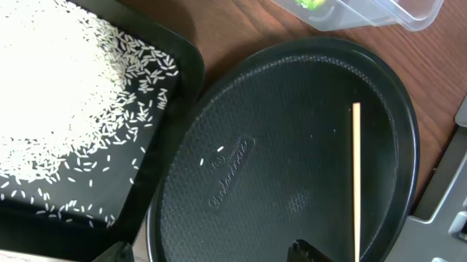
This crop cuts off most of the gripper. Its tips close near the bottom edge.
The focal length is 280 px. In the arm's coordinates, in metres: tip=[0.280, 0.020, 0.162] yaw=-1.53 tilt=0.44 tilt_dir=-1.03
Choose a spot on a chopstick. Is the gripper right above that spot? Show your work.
Chopstick: pixel (357, 142)
Going straight down, the gripper lands at: (136, 150)
Error right in the picture ≈ 0.263 m
Error up in the picture ≈ -0.010 m, after correcting for the viewing angle (in raw pixels, the point is above the landing spot)
Picture right, in the arm's axes = (cos(yaw), sin(yaw)) = (cos(-1.53), sin(-1.53)) = (0.041, -0.999)
Picture up, in the arm's axes = (-sin(yaw), cos(yaw)) = (0.999, 0.041)
Move = error right × picture right + error up × picture up = 0.263 × (0.041, -0.999) + (-0.010) × (0.999, 0.041) = (0.001, -0.263) m
Target = tip + move = (0.280, 0.020) + (0.001, -0.263) = (0.281, -0.243) m
Length of the move = √(0.001² + (-0.263)²) = 0.263 m
Lined up (within 0.02 m)? 0.263 ≥ 0.02, so no
